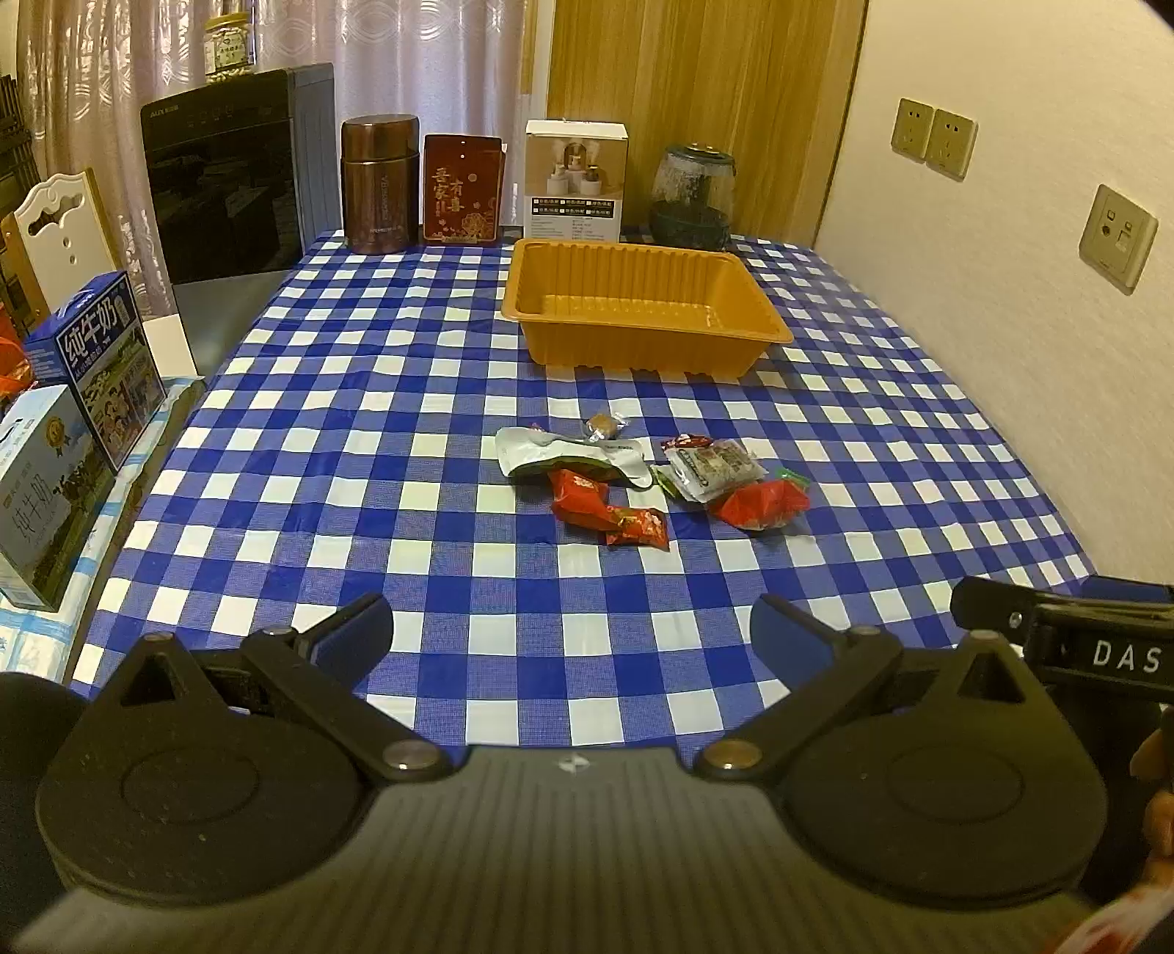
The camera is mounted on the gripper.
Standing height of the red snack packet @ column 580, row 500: 1 inch.
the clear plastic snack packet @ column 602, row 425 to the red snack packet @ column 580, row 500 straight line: 4 inches.
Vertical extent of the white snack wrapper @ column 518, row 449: 1 inch.
